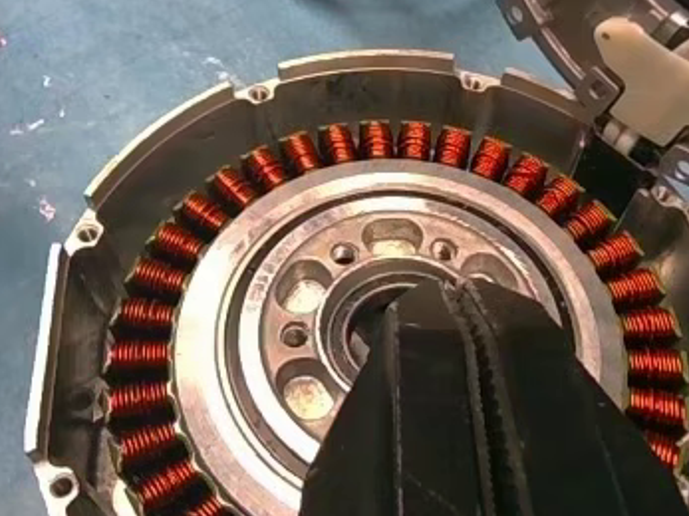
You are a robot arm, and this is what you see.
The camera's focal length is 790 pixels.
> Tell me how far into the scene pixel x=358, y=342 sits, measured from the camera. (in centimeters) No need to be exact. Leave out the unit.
11
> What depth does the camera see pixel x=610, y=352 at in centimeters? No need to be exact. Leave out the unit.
11
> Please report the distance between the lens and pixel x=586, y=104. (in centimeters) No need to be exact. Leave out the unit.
12
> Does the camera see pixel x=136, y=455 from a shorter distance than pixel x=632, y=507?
No.
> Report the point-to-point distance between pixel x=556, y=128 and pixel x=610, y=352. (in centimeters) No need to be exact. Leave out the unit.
4
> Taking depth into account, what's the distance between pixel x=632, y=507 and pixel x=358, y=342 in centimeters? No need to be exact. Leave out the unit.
5
